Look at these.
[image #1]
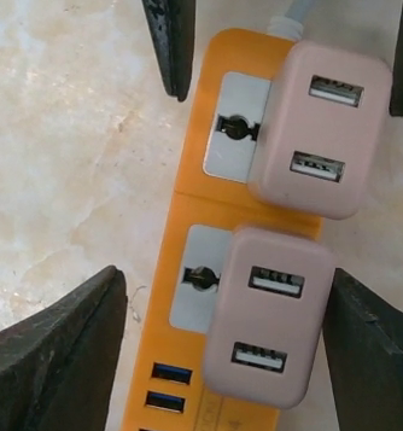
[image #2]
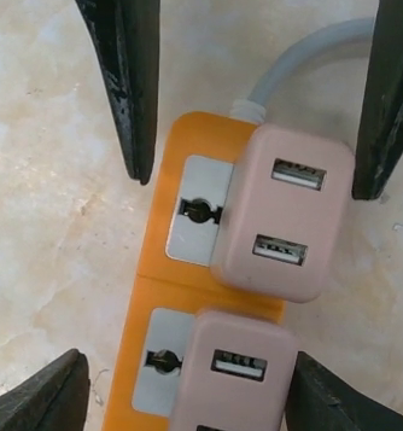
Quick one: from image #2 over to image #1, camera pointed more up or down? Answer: Down
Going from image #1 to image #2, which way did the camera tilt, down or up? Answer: Up
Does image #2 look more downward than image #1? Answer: No
